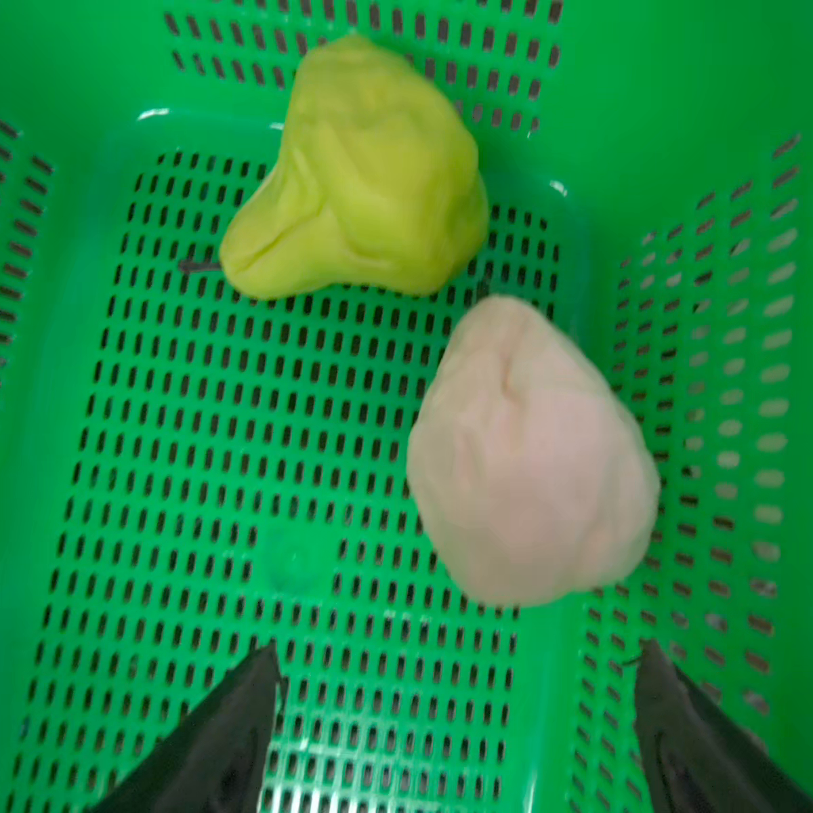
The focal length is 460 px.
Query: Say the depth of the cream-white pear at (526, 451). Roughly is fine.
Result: The camera sees the cream-white pear at (526, 451) at a depth of 12 centimetres.
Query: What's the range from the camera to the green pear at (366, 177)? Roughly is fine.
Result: In camera coordinates, the green pear at (366, 177) has a depth of 13 centimetres.
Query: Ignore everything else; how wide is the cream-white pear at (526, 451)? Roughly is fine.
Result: The cream-white pear at (526, 451) measures 6 centimetres across.
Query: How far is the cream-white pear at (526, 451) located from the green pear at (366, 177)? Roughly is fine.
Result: Taking depth into account, the cream-white pear at (526, 451) and the green pear at (366, 177) are 8 centimetres apart.
